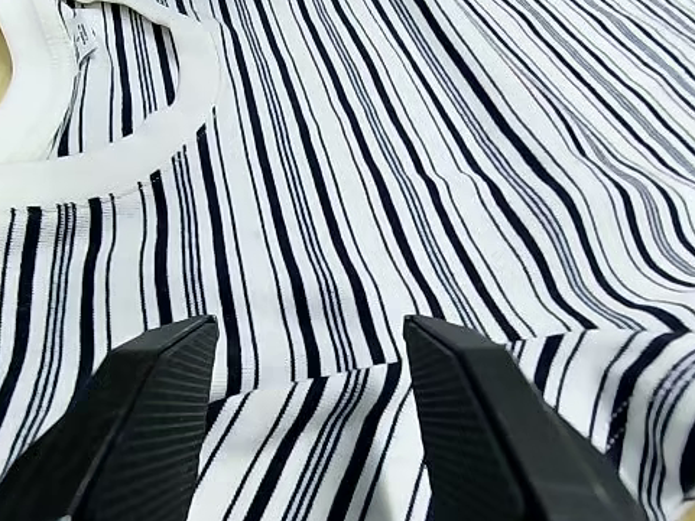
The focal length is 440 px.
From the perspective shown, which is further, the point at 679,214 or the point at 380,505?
the point at 679,214

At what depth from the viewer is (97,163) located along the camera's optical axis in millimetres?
135

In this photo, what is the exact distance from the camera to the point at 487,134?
166 mm

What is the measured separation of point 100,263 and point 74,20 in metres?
0.125

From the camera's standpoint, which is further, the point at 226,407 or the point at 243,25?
the point at 243,25

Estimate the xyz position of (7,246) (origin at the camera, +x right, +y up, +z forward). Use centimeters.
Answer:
(-9.0, 0.4, 11.1)

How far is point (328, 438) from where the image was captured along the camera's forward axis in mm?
95

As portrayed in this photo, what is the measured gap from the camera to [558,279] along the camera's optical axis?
0.419ft

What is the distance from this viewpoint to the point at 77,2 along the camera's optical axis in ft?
0.639

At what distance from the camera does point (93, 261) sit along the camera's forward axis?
117 millimetres

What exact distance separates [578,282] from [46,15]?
0.214 meters

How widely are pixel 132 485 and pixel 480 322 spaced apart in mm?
89

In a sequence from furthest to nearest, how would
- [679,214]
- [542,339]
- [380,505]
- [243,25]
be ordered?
1. [243,25]
2. [679,214]
3. [542,339]
4. [380,505]

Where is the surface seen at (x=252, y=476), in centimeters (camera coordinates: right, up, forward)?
(-2.0, -4.6, 8.8)

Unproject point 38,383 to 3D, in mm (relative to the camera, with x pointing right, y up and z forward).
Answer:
(-72, -28, 95)

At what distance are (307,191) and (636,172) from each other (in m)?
0.111

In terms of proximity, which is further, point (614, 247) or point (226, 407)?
point (614, 247)

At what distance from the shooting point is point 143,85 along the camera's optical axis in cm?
16.4

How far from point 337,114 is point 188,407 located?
12.2 centimetres

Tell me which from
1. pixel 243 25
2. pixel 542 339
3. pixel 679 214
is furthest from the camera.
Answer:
pixel 243 25

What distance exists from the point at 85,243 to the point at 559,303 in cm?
13.2

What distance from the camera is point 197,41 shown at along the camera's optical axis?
186 mm

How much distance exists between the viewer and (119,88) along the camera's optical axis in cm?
16.2
